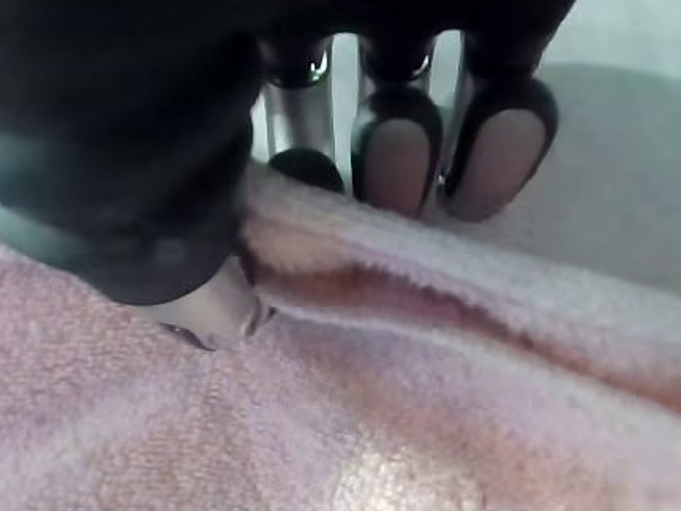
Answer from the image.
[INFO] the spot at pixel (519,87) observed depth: 0.10 m
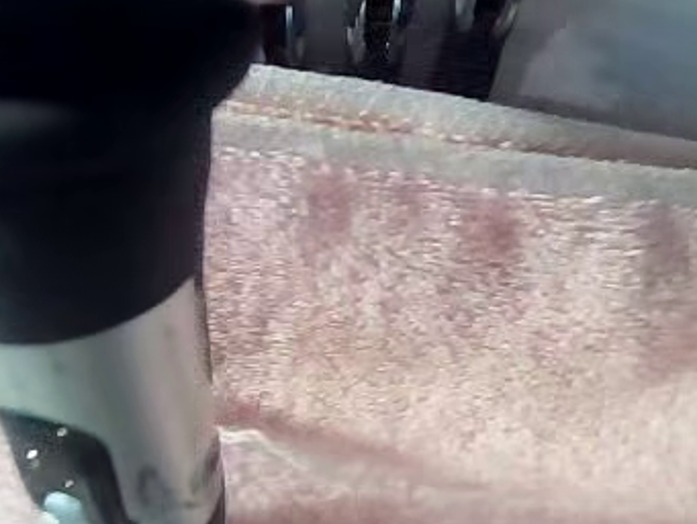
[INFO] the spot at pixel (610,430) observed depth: 0.12 m
